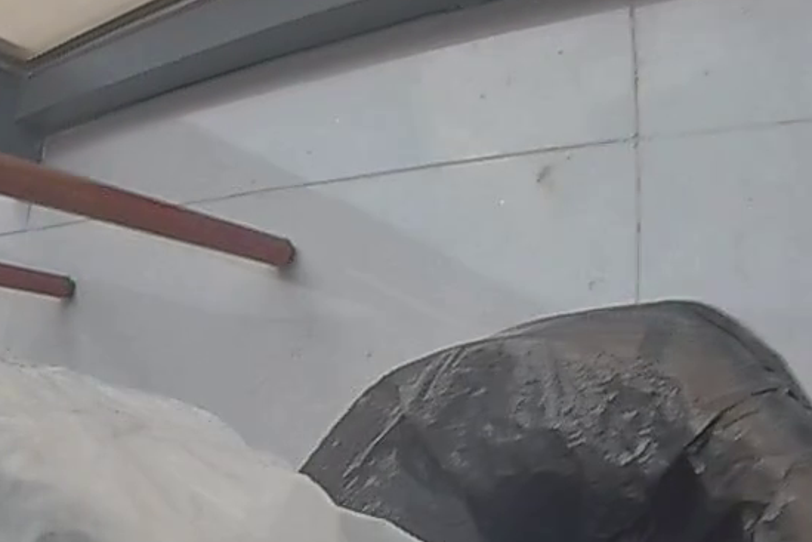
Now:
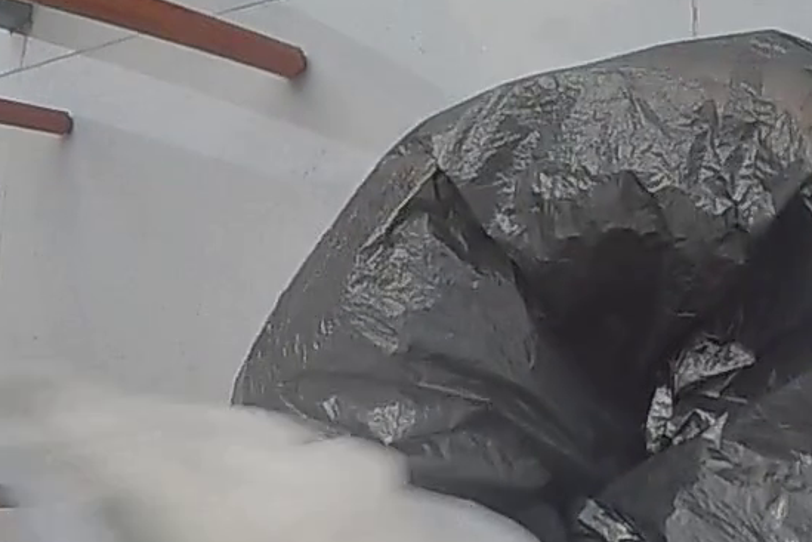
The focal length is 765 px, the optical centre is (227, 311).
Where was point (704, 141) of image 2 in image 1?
[613, 406]
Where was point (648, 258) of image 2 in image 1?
[570, 492]
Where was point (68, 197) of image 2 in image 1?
[70, 360]
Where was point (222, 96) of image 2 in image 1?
[216, 278]
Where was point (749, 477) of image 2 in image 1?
out of view
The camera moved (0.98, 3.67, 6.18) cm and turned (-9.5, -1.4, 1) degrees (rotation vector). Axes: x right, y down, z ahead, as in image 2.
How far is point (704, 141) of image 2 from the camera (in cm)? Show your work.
Match in image 1: (613, 406)
Lens distortion: too large to triangulate
Estimated depth ≈ 18.9 cm
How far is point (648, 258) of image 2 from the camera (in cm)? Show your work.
Match in image 1: (570, 492)
Lens distortion: too large to triangulate
Estimated depth ≈ 21.7 cm
